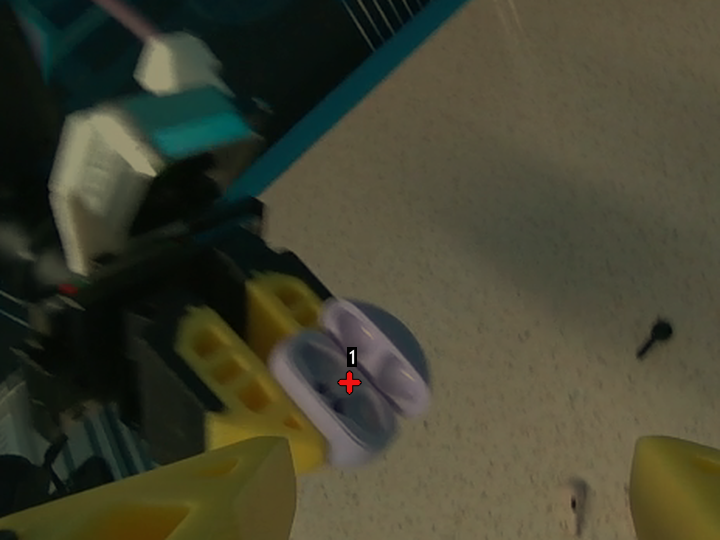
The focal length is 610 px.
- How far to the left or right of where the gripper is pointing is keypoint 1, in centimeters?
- Left: 3.6 cm
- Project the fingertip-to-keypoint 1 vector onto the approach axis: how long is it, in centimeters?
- 9.3 cm
